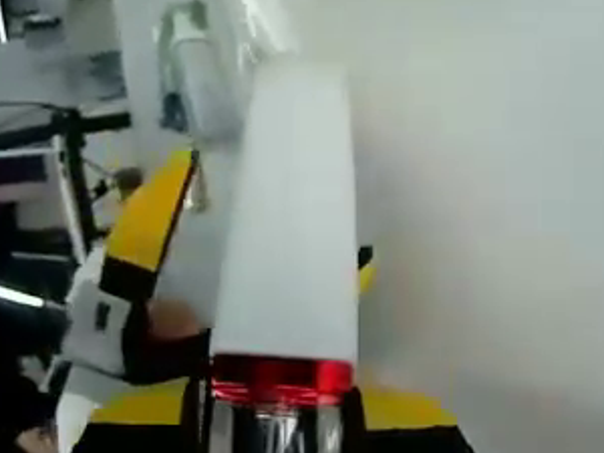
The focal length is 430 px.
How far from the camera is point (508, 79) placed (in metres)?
0.111

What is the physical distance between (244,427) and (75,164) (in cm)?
67.5

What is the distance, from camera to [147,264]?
15.0 cm

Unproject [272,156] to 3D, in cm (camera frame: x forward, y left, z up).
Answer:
(12.6, 0.9, 2.1)

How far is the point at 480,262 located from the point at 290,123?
78 mm

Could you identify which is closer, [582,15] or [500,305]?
[582,15]

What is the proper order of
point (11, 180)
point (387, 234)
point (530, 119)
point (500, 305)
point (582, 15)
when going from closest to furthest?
point (582, 15) < point (530, 119) < point (500, 305) < point (387, 234) < point (11, 180)

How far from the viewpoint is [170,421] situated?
84 millimetres

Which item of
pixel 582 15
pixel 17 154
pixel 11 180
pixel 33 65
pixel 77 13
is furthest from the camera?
pixel 33 65

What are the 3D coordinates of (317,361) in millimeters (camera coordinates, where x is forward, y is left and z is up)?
(100, -4, -33)

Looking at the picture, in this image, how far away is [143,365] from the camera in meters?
0.196

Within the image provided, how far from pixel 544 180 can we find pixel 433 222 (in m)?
0.050

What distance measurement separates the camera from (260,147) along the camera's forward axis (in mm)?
128

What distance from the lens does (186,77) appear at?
0.276 m

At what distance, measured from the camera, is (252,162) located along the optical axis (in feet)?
0.415

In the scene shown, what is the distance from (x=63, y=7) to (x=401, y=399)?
3.685 m

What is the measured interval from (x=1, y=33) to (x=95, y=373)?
219.82 inches

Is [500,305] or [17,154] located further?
[17,154]

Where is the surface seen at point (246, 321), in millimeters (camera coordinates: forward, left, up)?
(105, 14, -24)

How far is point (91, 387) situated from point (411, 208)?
164 millimetres

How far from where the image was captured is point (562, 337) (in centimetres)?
11.0

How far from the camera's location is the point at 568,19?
88 mm

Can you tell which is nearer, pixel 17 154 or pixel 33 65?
pixel 17 154
